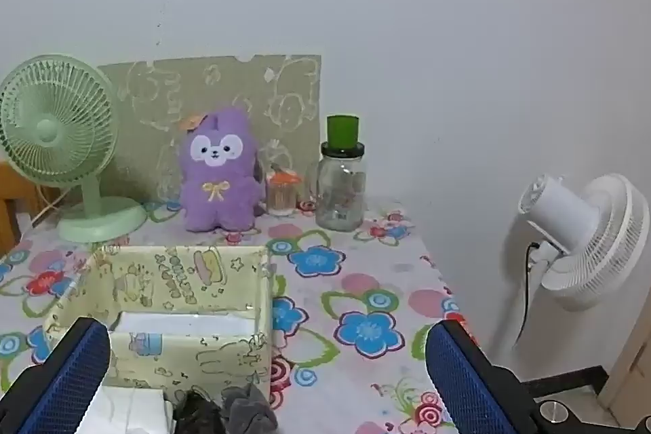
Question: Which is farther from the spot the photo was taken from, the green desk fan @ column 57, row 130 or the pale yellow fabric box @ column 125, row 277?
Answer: the green desk fan

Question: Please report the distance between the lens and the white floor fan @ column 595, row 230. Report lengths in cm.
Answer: 60.2cm

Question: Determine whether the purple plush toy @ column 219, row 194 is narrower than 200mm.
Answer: yes

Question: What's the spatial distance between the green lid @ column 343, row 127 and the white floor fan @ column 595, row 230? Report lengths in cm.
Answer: 52.3cm

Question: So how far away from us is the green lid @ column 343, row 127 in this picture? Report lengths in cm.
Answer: 63.8cm

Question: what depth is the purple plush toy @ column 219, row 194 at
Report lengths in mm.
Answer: 685mm

